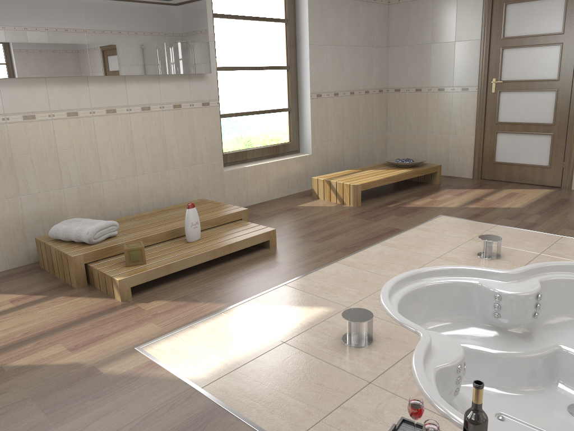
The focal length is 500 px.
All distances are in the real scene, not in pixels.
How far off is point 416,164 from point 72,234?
12.2 ft

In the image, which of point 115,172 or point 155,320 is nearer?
point 155,320

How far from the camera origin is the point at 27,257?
11.8ft

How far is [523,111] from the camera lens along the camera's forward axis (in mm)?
5405

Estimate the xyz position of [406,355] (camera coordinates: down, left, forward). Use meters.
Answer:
(0.63, -0.54, 2.25)

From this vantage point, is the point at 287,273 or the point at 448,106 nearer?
the point at 287,273

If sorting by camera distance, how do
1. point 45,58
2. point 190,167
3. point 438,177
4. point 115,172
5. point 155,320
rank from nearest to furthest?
point 155,320
point 45,58
point 115,172
point 190,167
point 438,177

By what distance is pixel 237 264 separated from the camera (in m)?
3.44

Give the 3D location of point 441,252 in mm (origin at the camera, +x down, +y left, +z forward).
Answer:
(264, -1092, 3514)

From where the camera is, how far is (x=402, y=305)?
2997 millimetres

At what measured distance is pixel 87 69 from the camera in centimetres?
361

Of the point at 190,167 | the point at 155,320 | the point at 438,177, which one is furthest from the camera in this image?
the point at 438,177

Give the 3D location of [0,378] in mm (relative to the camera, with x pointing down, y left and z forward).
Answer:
(717, 1263, 2189)

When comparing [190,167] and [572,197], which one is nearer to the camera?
[190,167]

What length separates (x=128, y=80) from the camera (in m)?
3.93

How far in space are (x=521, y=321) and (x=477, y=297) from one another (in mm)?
282

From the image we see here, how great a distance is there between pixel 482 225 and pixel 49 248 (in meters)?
3.30

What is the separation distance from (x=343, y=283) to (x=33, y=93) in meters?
2.49

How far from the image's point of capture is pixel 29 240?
3.59m

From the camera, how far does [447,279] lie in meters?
3.18

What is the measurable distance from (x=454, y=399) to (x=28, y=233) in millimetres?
3016

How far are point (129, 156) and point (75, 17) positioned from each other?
109cm

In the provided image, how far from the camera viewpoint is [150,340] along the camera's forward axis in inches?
97.1
